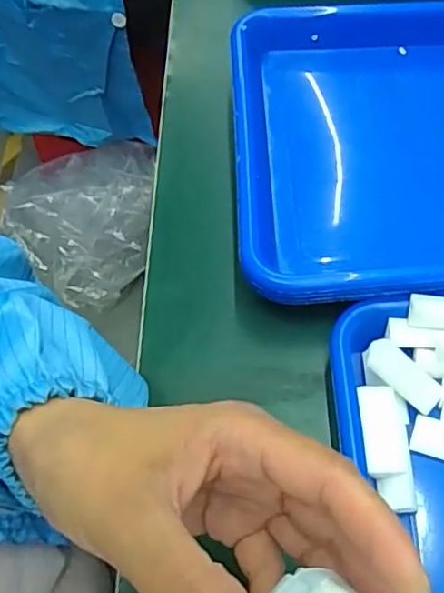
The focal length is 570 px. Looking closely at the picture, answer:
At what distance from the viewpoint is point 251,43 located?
17.40 inches

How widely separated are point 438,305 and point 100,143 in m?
0.99

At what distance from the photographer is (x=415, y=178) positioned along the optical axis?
389 millimetres

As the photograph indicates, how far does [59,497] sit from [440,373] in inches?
8.12

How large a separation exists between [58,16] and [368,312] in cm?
79.4

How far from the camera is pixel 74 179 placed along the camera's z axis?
3.819 feet

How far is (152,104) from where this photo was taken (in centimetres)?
108.9

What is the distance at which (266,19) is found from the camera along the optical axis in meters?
0.44

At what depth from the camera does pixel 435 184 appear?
1.252ft

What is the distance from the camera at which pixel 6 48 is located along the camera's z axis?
1.04 meters

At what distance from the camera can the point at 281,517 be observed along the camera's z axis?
8.34 inches

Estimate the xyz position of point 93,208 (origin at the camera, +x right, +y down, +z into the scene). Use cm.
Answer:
(-21.2, -15.6, 110.1)

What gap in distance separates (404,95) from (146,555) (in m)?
0.39

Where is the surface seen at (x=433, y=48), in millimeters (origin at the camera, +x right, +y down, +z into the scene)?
(173, -198, 438)

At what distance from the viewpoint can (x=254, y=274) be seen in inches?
12.79

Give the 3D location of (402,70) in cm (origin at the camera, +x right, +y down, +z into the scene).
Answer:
(14.9, -18.1, 44.3)
